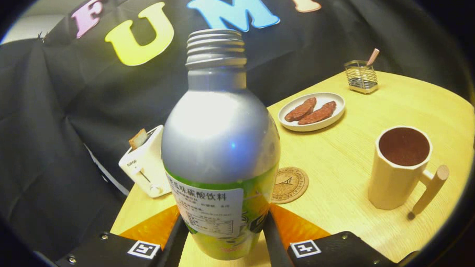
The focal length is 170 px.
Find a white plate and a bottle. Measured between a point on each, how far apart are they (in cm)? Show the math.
White plate: at (324, 97), depth ≈ 50.1 cm
Bottle: at (220, 142), depth ≈ 6.9 cm
Gap across the image ≈ 36.9 cm
Depth gap = 50.1 - 6.9 = 43.2 cm
Total distance = sqrt(gap across the image^2 + depth gap^2) = sqrt(36.9^2 + 43.2^2) = 56.8 cm
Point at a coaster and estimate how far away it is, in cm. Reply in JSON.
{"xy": [292, 180], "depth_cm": 28.5}
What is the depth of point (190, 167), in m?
0.07
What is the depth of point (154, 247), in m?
0.07
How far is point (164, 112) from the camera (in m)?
0.67
